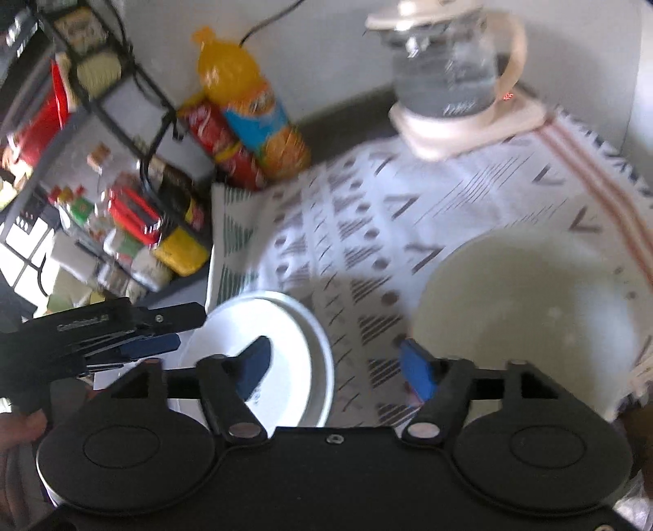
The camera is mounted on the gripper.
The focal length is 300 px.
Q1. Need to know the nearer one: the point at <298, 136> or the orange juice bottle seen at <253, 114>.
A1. the orange juice bottle seen at <253, 114>

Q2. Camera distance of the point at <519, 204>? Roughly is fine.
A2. roughly 30 cm

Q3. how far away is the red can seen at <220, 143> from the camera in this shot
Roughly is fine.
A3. roughly 43 cm

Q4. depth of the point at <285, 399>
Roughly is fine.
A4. roughly 29 cm

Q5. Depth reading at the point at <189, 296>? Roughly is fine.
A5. roughly 45 cm

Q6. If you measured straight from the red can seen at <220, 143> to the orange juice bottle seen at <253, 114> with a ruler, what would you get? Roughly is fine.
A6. roughly 9 cm

